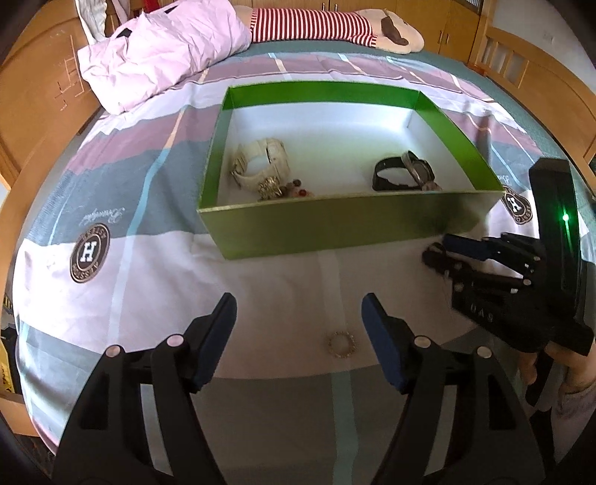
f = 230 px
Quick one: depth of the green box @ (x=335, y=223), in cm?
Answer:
16.7
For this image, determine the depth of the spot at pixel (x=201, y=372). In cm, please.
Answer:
6.5
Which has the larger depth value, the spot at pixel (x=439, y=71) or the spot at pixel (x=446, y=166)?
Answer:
spot at pixel (x=439, y=71)
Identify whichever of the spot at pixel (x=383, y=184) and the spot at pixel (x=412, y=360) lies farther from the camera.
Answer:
spot at pixel (x=383, y=184)
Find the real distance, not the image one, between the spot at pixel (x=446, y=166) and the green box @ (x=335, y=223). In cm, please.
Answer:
20.3
